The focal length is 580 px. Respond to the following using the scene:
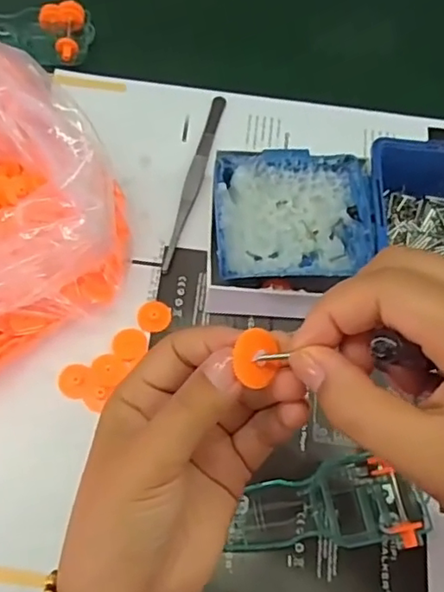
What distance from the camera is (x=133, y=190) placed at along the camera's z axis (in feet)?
1.407

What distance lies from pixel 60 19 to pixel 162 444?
40.8cm

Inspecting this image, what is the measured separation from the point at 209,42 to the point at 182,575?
0.779 metres

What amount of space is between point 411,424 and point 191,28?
2.570ft

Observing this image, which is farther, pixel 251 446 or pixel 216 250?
pixel 216 250

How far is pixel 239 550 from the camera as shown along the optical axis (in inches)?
13.01

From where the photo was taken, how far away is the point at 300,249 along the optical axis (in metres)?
0.403

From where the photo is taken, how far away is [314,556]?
333mm

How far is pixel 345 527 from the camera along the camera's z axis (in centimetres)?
33.9

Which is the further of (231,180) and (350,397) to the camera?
(231,180)

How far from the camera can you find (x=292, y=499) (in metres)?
0.344

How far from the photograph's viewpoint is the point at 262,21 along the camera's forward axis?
2.720ft

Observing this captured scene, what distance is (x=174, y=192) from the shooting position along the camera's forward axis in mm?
432

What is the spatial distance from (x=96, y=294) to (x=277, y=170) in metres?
0.145

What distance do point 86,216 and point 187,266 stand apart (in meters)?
0.099

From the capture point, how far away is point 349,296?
0.201 metres

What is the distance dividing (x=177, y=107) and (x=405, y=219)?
7.64 inches

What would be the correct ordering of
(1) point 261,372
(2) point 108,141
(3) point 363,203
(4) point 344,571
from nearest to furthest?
(1) point 261,372
(4) point 344,571
(3) point 363,203
(2) point 108,141

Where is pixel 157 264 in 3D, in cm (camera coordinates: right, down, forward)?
(-4.5, -2.2, 40.4)

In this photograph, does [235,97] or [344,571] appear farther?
[235,97]

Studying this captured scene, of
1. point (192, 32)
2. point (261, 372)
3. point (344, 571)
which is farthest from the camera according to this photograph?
point (192, 32)

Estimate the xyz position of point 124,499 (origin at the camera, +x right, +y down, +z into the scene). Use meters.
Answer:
(-0.038, 0.078, 0.219)

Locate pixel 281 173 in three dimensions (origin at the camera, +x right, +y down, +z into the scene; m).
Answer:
(0.039, -0.082, 0.394)
